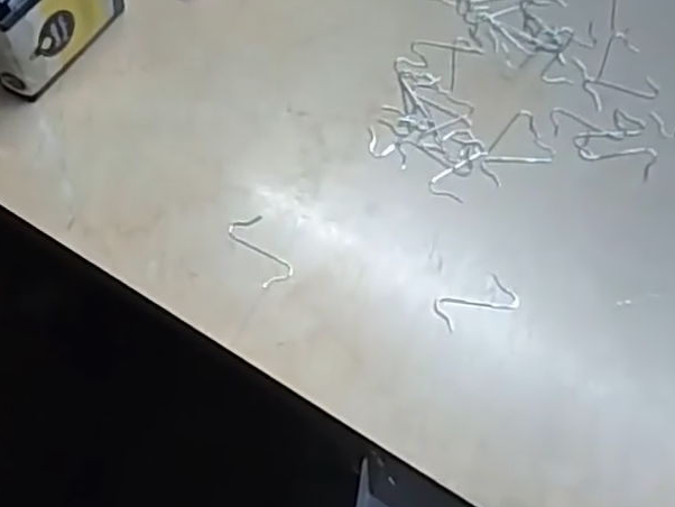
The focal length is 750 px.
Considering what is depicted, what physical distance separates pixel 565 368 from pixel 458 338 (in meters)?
0.045

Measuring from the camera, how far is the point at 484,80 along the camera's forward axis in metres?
0.382

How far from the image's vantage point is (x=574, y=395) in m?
0.319

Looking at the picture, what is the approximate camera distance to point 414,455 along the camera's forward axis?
30.3cm

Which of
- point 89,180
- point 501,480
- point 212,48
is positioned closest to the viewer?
point 501,480

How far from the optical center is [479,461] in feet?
0.998

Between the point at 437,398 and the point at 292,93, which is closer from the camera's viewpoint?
the point at 437,398

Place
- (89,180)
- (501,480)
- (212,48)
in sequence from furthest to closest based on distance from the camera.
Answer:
(212,48)
(89,180)
(501,480)

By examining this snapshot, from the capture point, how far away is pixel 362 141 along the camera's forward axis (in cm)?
36.0

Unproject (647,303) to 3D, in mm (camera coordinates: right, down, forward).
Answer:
(132, 21, 338)

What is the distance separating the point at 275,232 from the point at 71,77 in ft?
0.429

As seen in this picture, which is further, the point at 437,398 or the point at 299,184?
the point at 299,184

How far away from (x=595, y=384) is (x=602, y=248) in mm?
63

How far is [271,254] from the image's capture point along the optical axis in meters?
0.333

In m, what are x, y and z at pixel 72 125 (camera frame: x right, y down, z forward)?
(-0.127, -0.062, 0.351)

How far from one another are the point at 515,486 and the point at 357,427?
0.064 meters

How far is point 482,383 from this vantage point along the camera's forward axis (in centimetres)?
31.9

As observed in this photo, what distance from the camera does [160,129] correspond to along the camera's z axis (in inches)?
14.03

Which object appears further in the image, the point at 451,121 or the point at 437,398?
the point at 451,121

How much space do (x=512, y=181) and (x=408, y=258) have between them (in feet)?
0.213

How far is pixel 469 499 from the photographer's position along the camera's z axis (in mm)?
298

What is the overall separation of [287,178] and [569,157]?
0.437 ft

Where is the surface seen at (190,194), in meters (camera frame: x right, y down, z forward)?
(-0.068, -0.027, 0.342)
